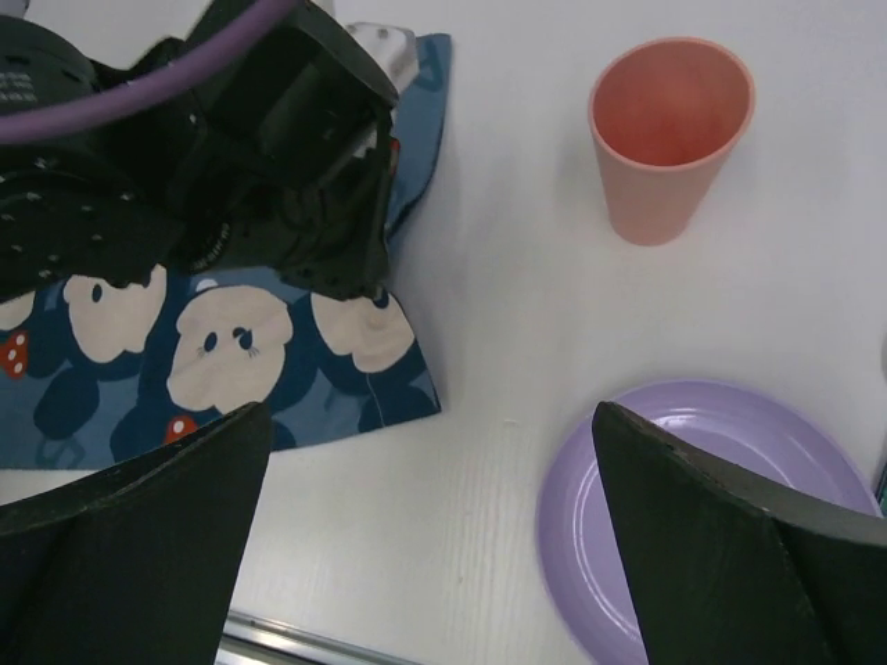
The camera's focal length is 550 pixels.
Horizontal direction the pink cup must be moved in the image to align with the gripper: left.
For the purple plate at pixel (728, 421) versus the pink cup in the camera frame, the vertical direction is down.
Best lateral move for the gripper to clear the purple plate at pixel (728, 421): left.
